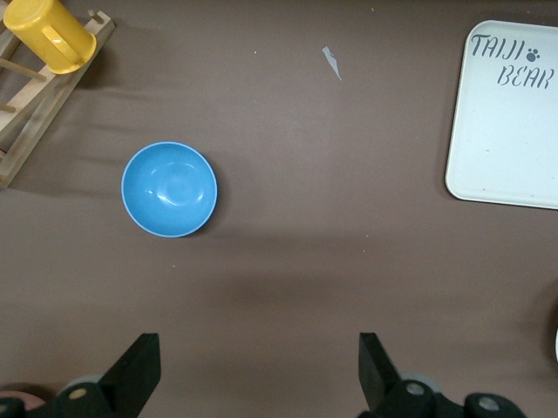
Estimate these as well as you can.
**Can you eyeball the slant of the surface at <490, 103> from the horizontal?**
1°.

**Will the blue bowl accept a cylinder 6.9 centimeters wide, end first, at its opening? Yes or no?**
Yes.

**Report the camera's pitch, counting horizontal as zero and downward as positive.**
84°.

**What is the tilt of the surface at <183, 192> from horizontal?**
2°.

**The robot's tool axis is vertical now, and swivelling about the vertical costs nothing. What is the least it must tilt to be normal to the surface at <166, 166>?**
31°.

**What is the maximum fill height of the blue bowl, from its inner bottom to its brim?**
3.9 centimeters.

